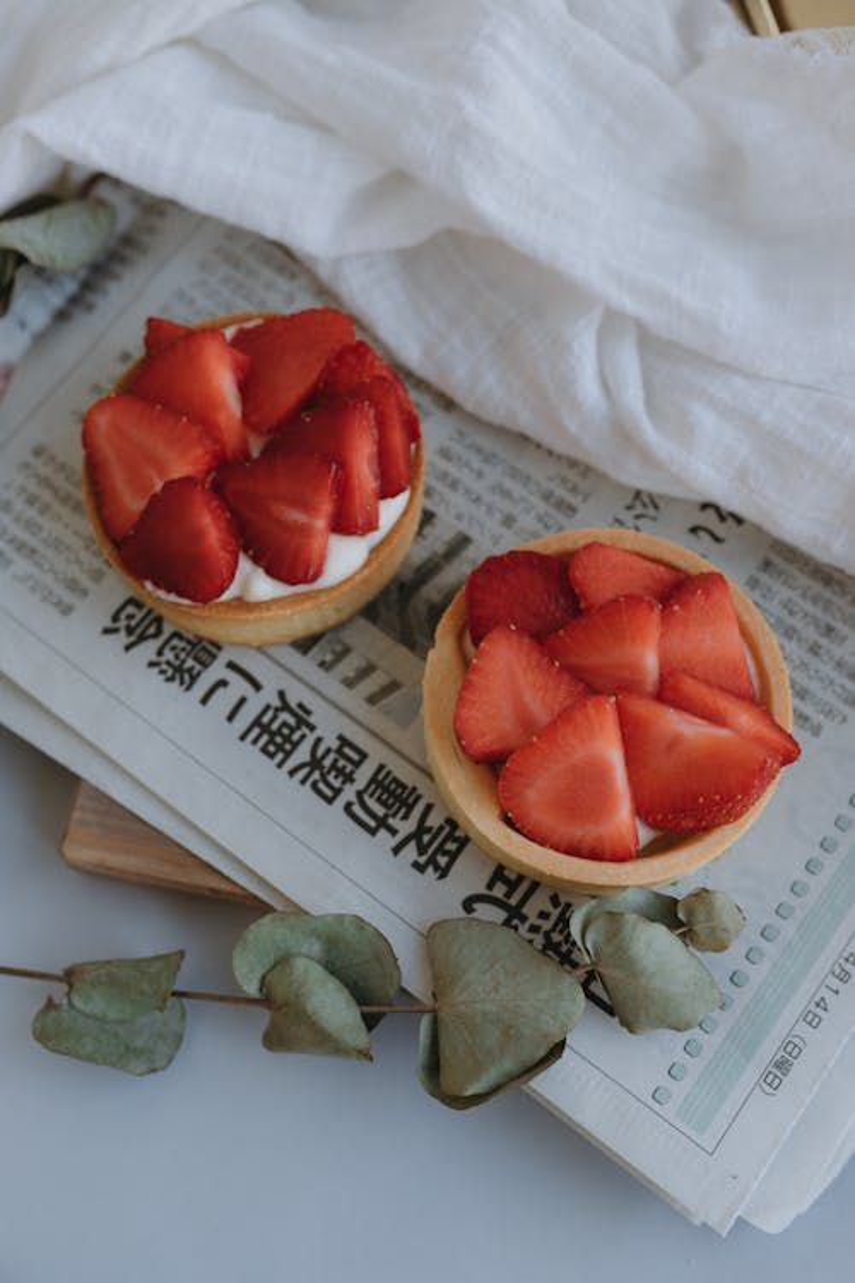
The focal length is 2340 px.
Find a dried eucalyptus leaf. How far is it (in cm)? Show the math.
Pixel: (495, 1005)
Endpoints: (484, 922), (505, 1083)
Apparent size = sqrt((505 - 484)^2 + (1083 - 922)^2) = 162 px
Physical size: about 3.5 cm
Depth = focal length * physical size / apparent size = 2340 * 3.5 / 162 = 50.6 cm
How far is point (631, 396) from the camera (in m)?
0.551
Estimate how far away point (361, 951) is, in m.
0.508
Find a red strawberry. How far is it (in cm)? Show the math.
Pixel: (573, 786)
Endpoints: (566, 709), (582, 856)
Apparent size = sqrt((582 - 566)^2 + (856 - 709)^2) = 148 px
Physical size: about 3.2 cm
Depth = focal length * physical size / apparent size = 2340 * 3.2 / 148 = 50.6 cm
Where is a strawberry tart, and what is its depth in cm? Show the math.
Pixel: (606, 709)
Endpoints: (431, 650), (780, 770)
Apparent size = sqrt((780 - 431)^2 + (770 - 650)^2) = 369 px
Physical size: about 7.9 cm
Depth = focal length * physical size / apparent size = 2340 * 7.9 / 369 = 50.1 cm
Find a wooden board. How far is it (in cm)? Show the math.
Pixel: (137, 851)
Endpoints: (69, 820), (262, 905)
Apparent size = sqrt((262 - 69)^2 + (905 - 820)^2) = 211 px
Physical size: about 4.9 cm
Depth = focal length * physical size / apparent size = 2340 * 4.9 / 211 = 54.3 cm
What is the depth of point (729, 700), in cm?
50.3
